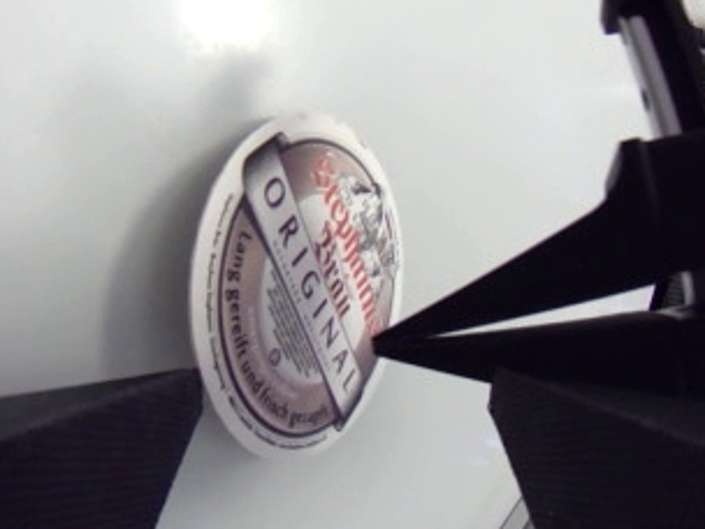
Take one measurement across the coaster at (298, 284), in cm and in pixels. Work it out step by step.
Actual size ≈ 9.2 cm
Edge pixels: (295, 117), (295, 451)
Size in the image = 451 − 117 = 334 px
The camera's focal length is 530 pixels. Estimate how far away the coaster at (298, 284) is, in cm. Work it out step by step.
Distance from the camera = focal length × actual size / size in the image = 530 × 9.2 / 334 = 14.6 cm
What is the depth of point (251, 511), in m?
0.154
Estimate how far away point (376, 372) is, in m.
0.175
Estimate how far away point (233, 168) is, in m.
0.119
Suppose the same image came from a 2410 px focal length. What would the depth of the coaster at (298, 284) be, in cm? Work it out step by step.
Distance from the camera = focal length × actual size / size in the image = 2410 × 9.2 / 334 = 66.4 cm
